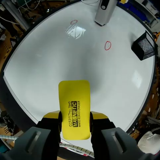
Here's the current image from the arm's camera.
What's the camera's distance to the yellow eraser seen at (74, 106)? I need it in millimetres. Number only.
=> 92
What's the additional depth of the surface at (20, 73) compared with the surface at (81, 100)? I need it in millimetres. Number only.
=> 94
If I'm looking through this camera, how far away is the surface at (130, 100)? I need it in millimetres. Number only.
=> 190
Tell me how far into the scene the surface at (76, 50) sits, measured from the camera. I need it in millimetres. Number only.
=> 199
